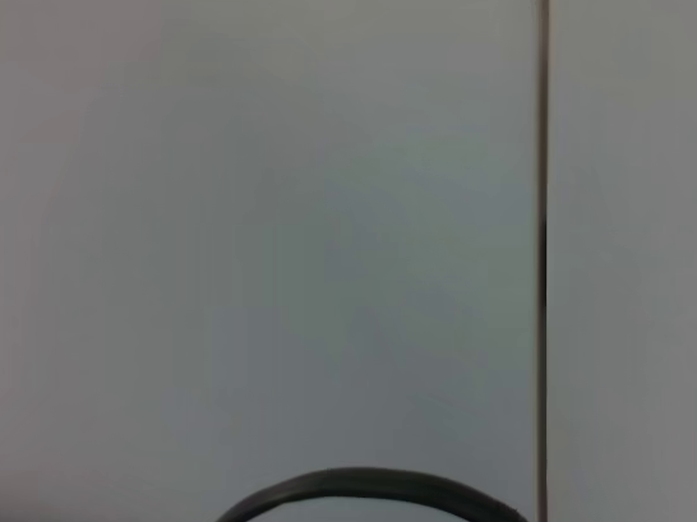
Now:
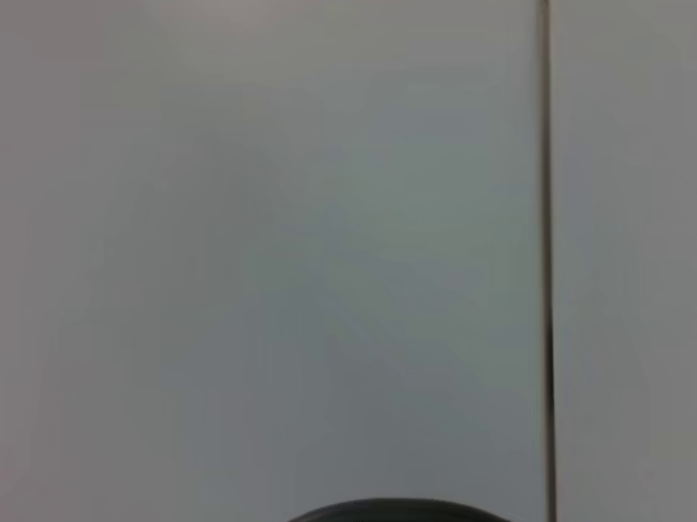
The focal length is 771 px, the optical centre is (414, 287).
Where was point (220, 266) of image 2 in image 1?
[206, 169]
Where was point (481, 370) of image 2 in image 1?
[475, 269]
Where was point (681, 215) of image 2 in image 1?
[679, 104]
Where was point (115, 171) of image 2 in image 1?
[94, 72]
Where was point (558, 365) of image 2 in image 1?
[552, 262]
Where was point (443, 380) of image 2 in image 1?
[436, 281]
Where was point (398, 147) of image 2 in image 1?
[389, 39]
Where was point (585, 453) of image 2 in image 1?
[577, 349]
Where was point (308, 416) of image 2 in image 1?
[300, 320]
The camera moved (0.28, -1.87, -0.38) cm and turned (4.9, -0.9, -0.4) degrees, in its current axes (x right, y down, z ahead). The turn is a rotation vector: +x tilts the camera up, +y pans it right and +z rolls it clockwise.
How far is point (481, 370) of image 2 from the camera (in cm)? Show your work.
Same point in image 1: (475, 269)
Lens distortion: small
Corrected for the turn = (475, 269) rotated by (-4.9, 0.9, 0.4) degrees = (487, 335)
Parallax in y = 335 − 370 = -35 px
Pixels from centre = 335 − 287 = 48 px
Depth = (focal length × move down − pixels from centre × move ahead) ÷ parallax = (771 × (-1.87) − 48 × (-0.38)) ÷ (-35) = (-1441.77 − (-18.24)) ÷ (-35) = -1423.53 ÷ (-35) = 40.7 cm
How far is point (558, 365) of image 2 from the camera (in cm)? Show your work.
Same point in image 1: (552, 262)
Lens distortion: small
Corrected for the turn = (552, 262) rotated by (-4.9, 0.9, 0.4) degrees = (565, 329)
Parallax in y = 329 − 365 = -36 px
Pixels from centre = 329 − 287 = 42 px
Depth = (focal length × move down − pixels from centre × move ahead) ÷ parallax = (771 × (-1.87) − 42 × (-0.38)) ÷ (-36) = (-1441.77 − (-15.96)) ÷ (-36) = -1425.81 ÷ (-36) = 39.6 cm
